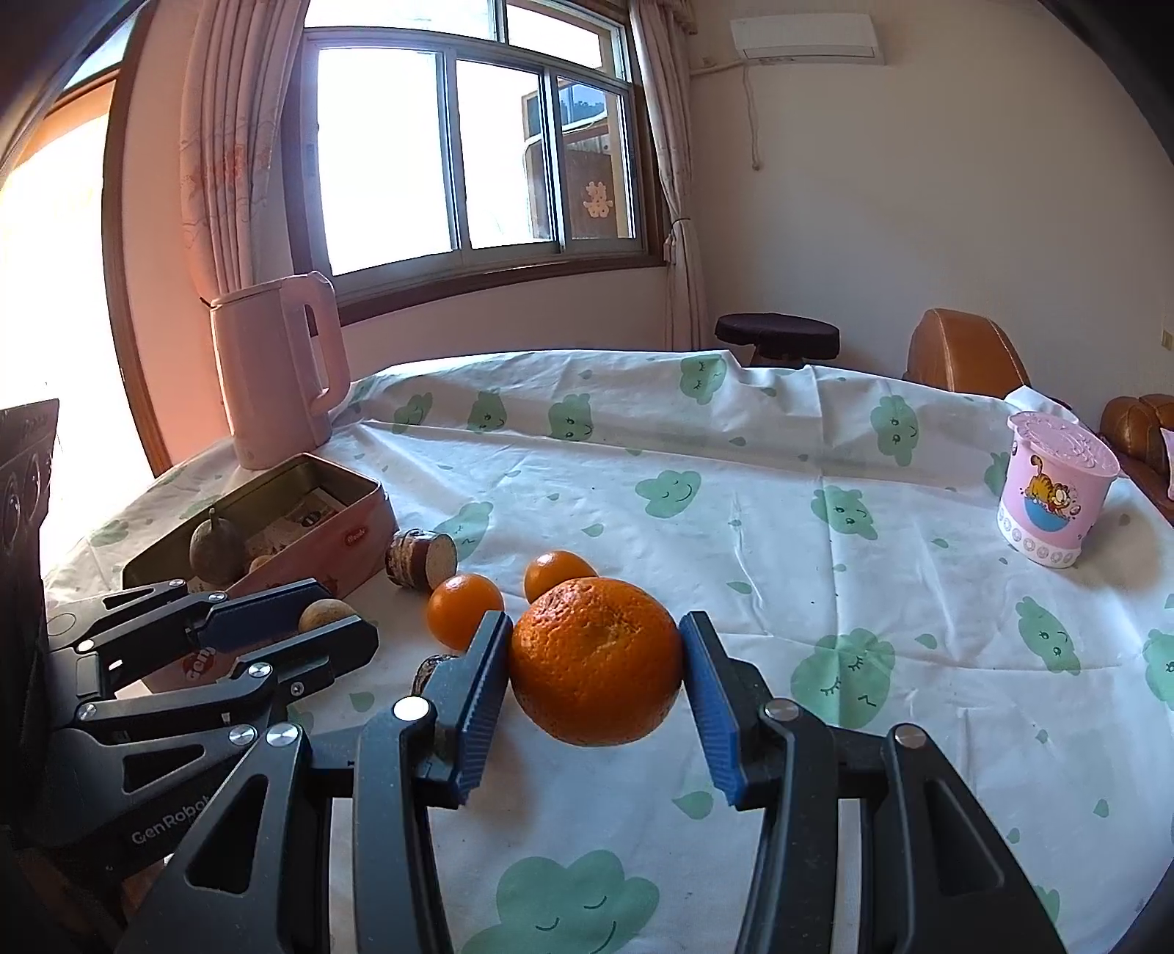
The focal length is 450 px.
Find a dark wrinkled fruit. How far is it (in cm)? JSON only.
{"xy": [218, 555], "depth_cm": 23.2}
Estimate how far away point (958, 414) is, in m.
0.29
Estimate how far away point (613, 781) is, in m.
0.14
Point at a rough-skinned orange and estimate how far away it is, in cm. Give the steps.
Location: (593, 647)
Edge pixels: (509, 661), (681, 661)
Span in pixels = 681 - 509 = 172 px
Real span ≈ 4.1 cm
Distance from the camera = focal length × real span / span in pixels = 450 × 4.1 / 172 = 10.7 cm
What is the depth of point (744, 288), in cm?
217.0
